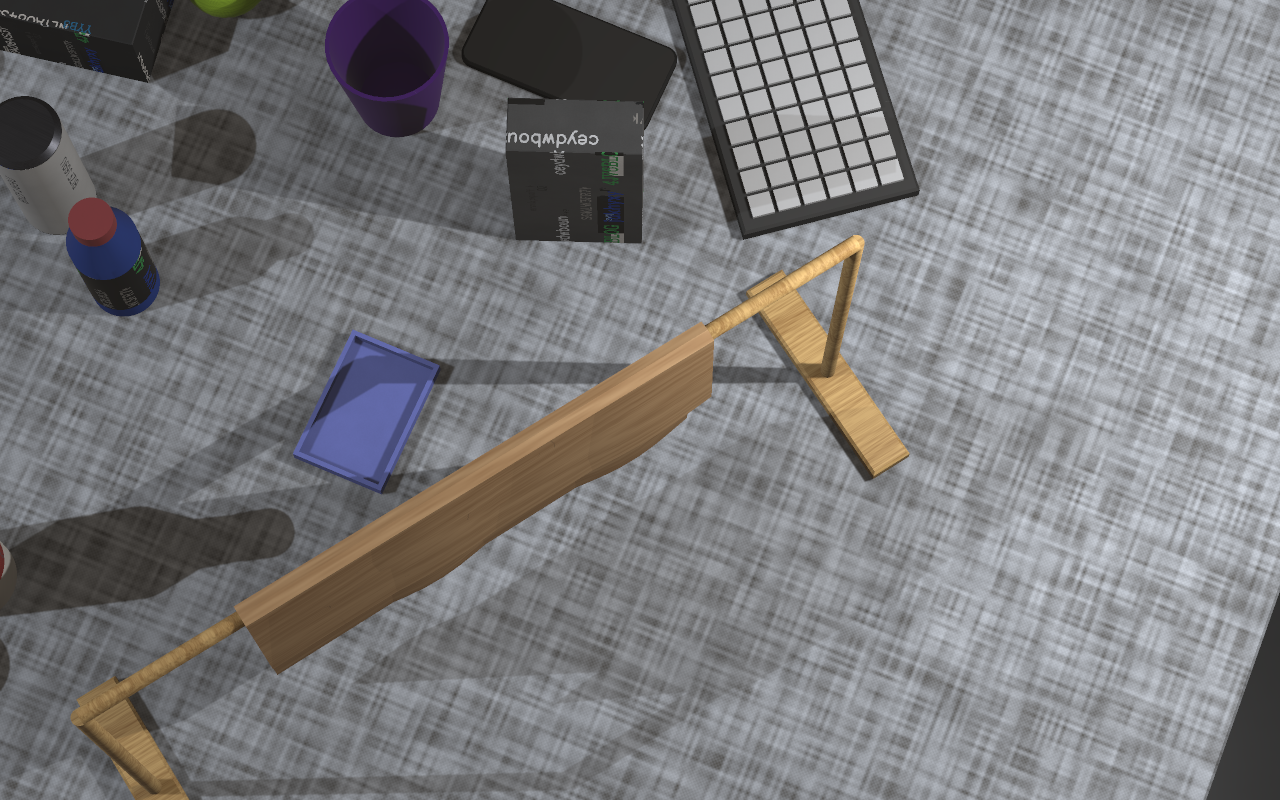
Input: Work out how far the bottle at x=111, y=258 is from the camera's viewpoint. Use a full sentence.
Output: The range from the camera to the bottle at x=111, y=258 is 1.86 m.
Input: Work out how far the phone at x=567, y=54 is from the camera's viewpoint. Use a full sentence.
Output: The range from the camera to the phone at x=567, y=54 is 2.00 m.
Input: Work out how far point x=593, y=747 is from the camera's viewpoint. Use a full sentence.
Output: The range from the camera to point x=593, y=747 is 1.87 m.
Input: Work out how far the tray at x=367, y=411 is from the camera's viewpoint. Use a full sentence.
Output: The range from the camera to the tray at x=367, y=411 is 1.93 m.
